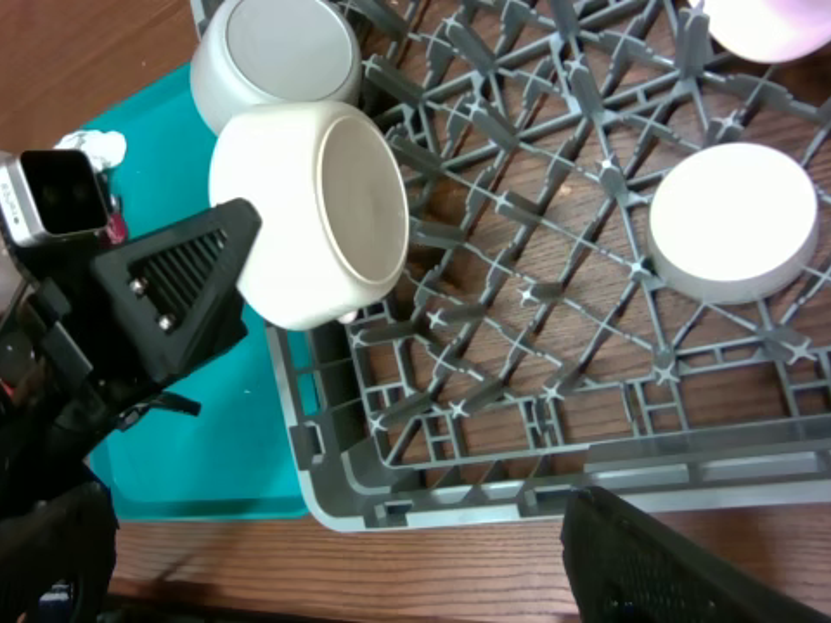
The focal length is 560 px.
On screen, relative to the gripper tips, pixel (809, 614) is lower.
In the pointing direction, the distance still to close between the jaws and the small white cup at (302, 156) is 17.2 centimeters.
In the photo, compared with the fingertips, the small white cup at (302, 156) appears higher.
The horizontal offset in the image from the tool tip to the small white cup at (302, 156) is 1.6 centimeters to the left.
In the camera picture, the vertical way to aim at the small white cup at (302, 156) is up.
